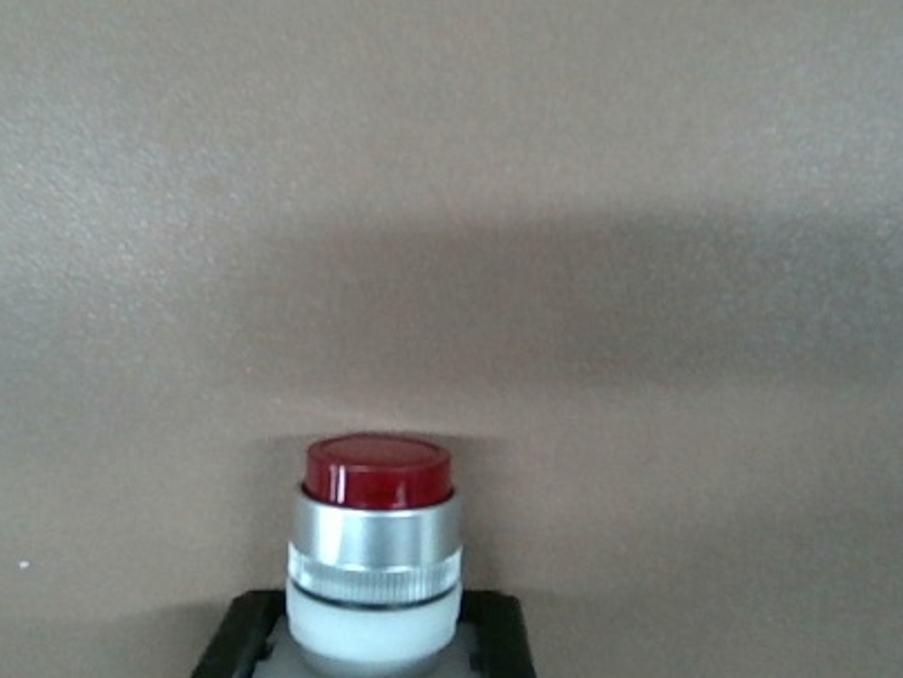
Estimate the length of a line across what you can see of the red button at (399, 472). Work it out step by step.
True size ≈ 2.2 cm
Edge pixels: (307, 472), (450, 472)
Size in pixels = 450 - 307 = 143 px
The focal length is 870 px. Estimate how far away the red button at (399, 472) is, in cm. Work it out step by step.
Distance from the camera = focal length · true size / size in pixels = 870 · 2.2 / 143 = 13.4 cm
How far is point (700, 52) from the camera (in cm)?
14.7
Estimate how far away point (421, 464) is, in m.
0.14
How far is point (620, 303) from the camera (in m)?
0.15
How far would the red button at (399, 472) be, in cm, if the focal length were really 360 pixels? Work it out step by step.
Distance from the camera = focal length · true size / size in pixels = 360 · 2.2 / 143 = 5.5 cm
